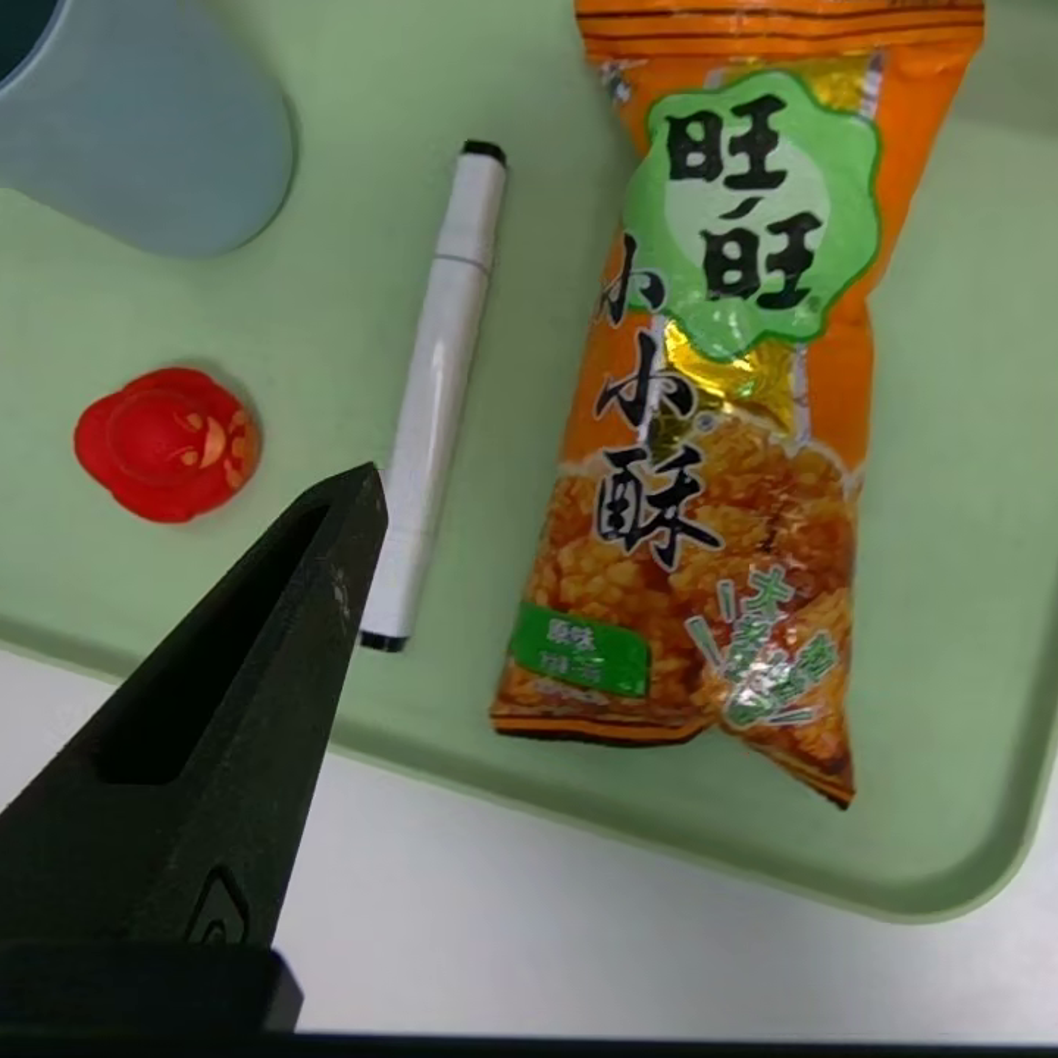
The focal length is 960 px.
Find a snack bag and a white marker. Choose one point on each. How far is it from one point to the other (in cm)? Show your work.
Snack bag: at (782, 97), depth ≈ 23.2 cm
White marker: at (462, 252), depth ≈ 27.8 cm
Difference in the image plane ≈ 9.1 cm
Depth difference = 27.8 - 23.2 = 4.6 cm
Straight-line distance = sqrt(difference in the image plane^2 + depth difference^2) = sqrt(9.1^2 + 4.6^2) = 10.2 cm
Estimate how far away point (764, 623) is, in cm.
23.4
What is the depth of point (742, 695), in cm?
23.6
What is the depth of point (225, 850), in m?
0.08
